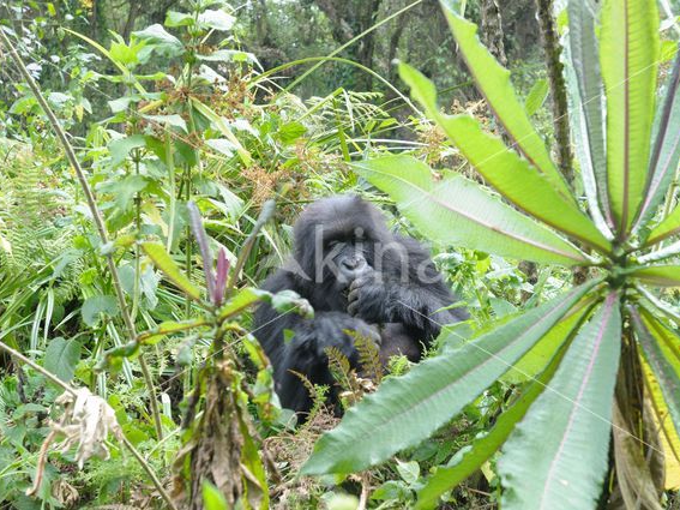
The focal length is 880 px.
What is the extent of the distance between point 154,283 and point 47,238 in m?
1.43

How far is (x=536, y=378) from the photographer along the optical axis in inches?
48.1

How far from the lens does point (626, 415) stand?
1.23 meters

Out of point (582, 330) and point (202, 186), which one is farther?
point (202, 186)

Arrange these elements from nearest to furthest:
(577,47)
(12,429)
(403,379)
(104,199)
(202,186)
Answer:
1. (403,379)
2. (577,47)
3. (12,429)
4. (202,186)
5. (104,199)

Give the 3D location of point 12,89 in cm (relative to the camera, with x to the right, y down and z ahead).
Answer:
(-241, -122, 652)

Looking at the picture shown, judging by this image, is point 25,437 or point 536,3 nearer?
point 536,3

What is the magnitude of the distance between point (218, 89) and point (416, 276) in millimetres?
1325

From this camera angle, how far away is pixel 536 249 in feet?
4.10

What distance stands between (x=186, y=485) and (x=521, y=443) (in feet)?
1.37

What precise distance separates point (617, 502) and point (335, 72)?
9.80 metres

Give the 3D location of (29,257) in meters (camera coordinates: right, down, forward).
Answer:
(-1.21, 0.01, 3.45)

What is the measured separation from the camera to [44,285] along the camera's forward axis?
366 cm

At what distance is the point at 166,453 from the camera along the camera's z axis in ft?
5.97

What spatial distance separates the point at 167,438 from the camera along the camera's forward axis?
1757mm

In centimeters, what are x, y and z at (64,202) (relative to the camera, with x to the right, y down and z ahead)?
(-99, -19, 319)

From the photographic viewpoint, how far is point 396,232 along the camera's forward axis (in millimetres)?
3987

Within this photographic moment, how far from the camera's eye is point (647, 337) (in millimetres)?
1218

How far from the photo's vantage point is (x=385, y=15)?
1070 centimetres

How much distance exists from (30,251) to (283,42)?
8.24m

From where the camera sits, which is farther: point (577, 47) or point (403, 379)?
point (577, 47)

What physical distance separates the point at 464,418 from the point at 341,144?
9.11ft

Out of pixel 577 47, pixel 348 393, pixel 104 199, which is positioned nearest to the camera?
pixel 577 47
